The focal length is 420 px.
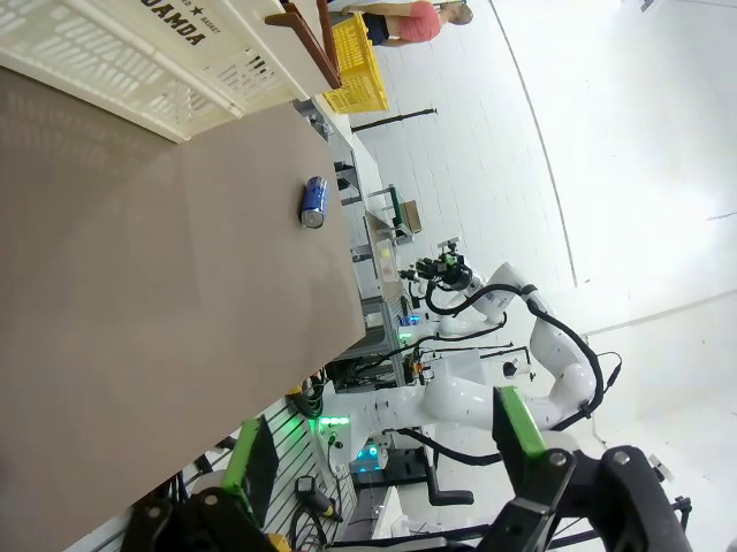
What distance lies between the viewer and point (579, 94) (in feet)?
12.323

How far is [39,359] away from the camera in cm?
22.1

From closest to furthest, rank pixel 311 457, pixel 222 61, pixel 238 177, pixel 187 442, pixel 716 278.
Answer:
pixel 222 61 < pixel 187 442 < pixel 238 177 < pixel 311 457 < pixel 716 278

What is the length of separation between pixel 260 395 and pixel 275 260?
0.784 feet

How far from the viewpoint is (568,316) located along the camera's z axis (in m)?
4.058

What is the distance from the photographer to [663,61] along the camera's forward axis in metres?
3.372

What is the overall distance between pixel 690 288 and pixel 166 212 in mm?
4816

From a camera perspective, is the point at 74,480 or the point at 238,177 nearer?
the point at 74,480

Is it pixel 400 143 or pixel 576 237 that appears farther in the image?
pixel 400 143

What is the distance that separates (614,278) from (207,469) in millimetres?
4341

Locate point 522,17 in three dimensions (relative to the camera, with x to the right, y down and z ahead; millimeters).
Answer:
(1719, -2985, 3820)

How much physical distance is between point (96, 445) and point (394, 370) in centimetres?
254.8

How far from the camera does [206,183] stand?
1.641ft

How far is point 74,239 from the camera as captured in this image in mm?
274

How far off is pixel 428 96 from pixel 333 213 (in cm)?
369.1

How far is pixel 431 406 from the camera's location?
0.963 m

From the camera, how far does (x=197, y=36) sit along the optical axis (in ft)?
0.871

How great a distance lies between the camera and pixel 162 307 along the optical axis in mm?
378

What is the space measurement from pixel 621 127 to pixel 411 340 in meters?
3.228

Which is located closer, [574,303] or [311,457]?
[311,457]

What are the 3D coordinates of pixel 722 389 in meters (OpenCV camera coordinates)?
(3.996, 1.208, 3.390)

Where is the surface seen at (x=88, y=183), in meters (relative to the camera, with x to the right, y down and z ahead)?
(-0.241, -0.085, 0.294)

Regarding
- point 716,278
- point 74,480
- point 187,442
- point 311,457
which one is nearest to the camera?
point 74,480
